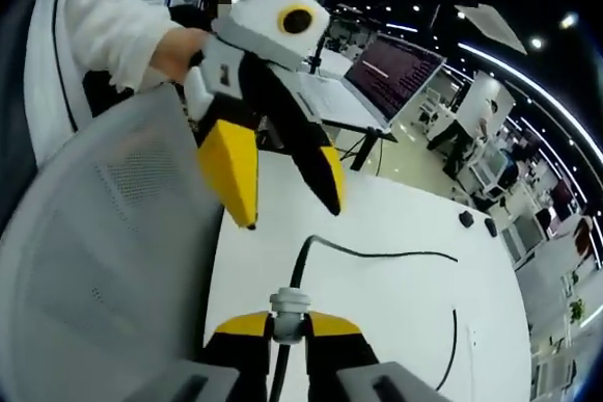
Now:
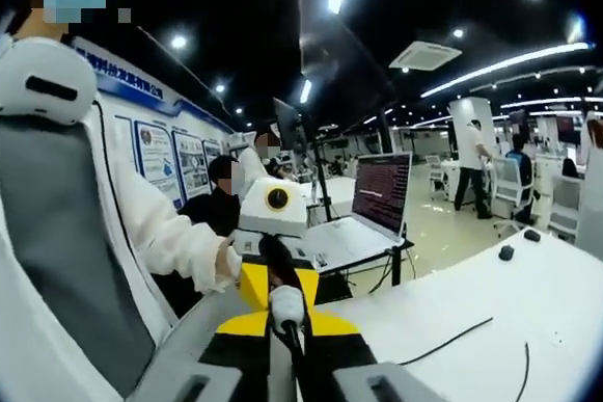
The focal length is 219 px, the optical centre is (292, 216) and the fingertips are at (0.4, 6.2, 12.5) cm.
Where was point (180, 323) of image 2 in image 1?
[86, 126]
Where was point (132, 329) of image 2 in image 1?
[6, 129]
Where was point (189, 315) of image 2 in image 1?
[101, 118]
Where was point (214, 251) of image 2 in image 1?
[157, 36]
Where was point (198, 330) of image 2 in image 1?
[104, 138]
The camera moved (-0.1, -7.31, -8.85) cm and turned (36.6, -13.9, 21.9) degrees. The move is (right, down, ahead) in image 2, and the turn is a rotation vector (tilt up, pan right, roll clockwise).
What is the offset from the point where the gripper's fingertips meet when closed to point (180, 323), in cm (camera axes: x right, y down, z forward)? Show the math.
Match in image 1: (86, 126)
Lens distortion: too large to triangulate
Depth ≈ 25.4 cm
Right of the camera ≈ -15.9 cm
Down from the camera ≈ 15.2 cm
From the fingertips = (right, down, depth) − fingertips = (-15.9, 15.2, 25.4) − (0.4, 6.2, 12.5) = (-16.3, 9.0, 12.9) cm
Between the fingers? no
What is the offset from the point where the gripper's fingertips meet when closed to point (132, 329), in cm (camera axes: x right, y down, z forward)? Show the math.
Match in image 1: (6, 129)
Lens distortion: too large to triangulate
Depth ≈ 17.3 cm
Right of the camera ≈ -18.1 cm
Down from the camera ≈ 12.9 cm
From the fingertips = (right, down, depth) − fingertips = (-18.1, 12.9, 17.3) − (0.4, 6.2, 12.5) = (-18.5, 6.7, 4.8) cm
Between the fingers? no
